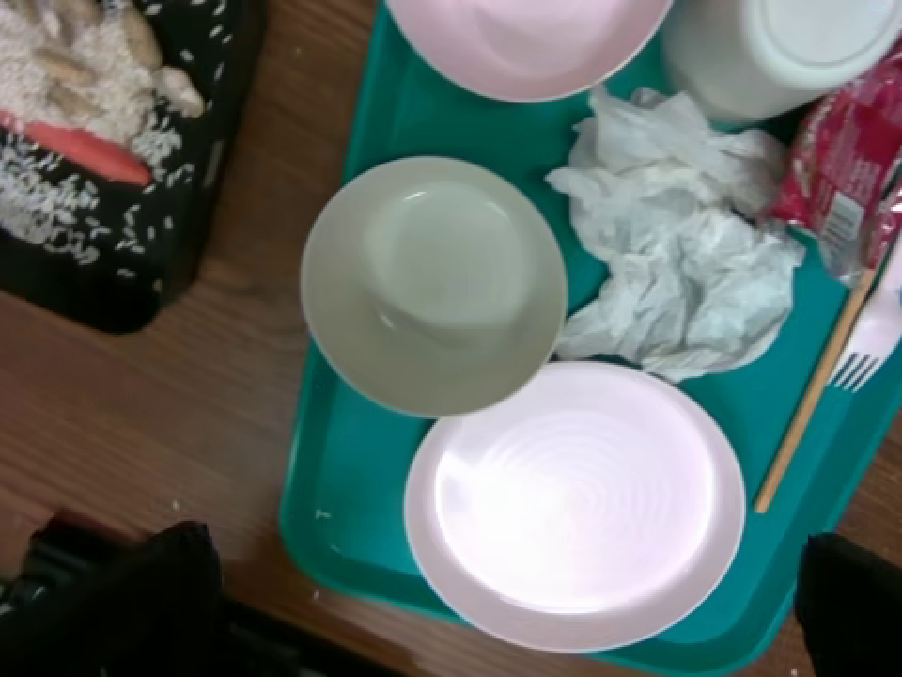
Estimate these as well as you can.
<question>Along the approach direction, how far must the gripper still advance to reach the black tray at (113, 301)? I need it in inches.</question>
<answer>About 8.9 inches.</answer>
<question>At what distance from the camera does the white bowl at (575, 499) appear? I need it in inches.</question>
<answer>Roughly 13.9 inches from the viewpoint.</answer>
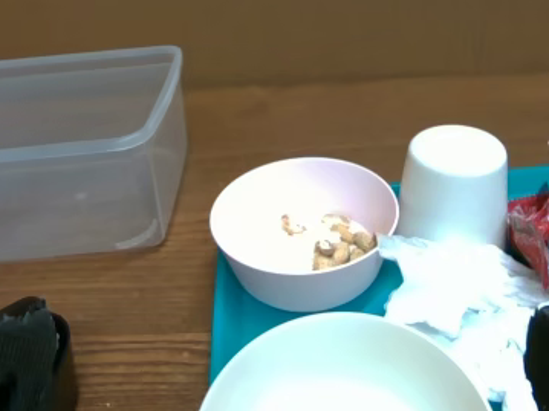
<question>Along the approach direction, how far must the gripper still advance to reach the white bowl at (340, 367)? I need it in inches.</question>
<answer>About 3.9 inches.</answer>
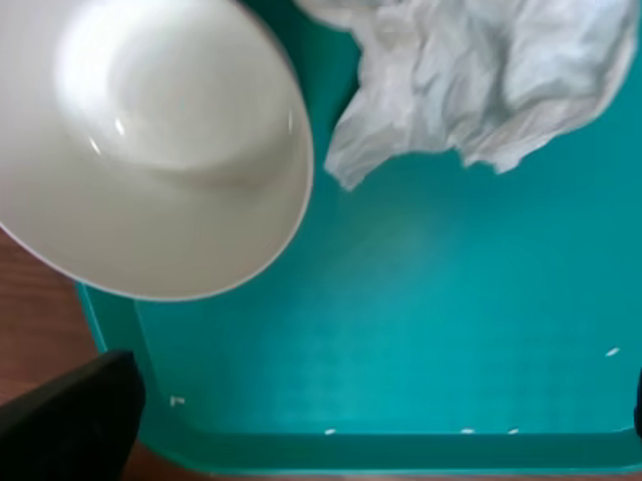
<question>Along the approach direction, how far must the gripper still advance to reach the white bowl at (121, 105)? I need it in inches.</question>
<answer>About 4.9 inches.</answer>
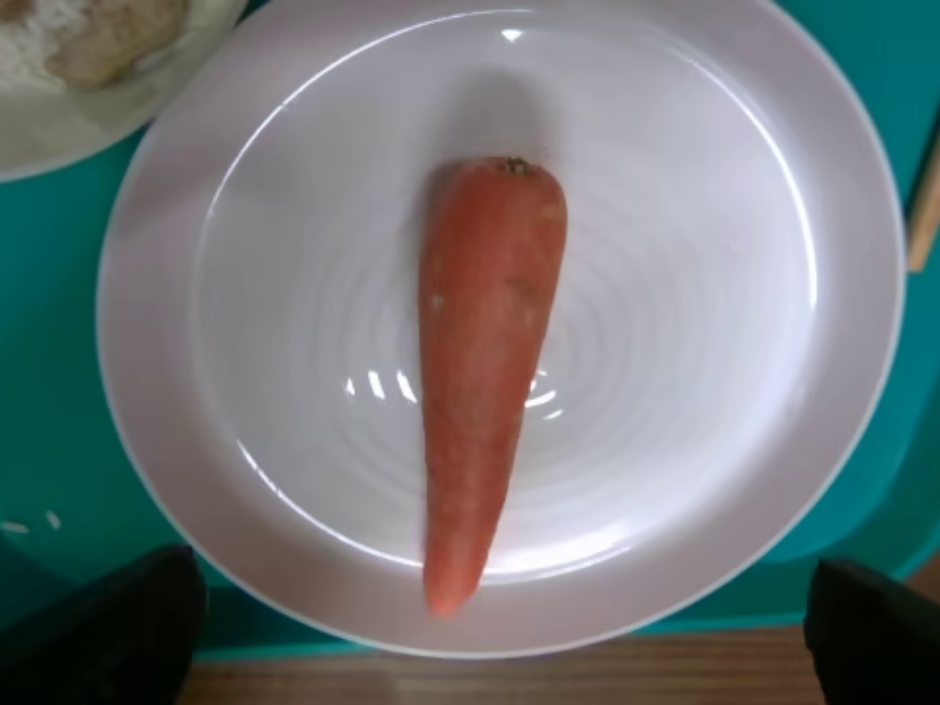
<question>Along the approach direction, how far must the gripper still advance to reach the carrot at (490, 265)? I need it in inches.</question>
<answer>About 2.1 inches.</answer>
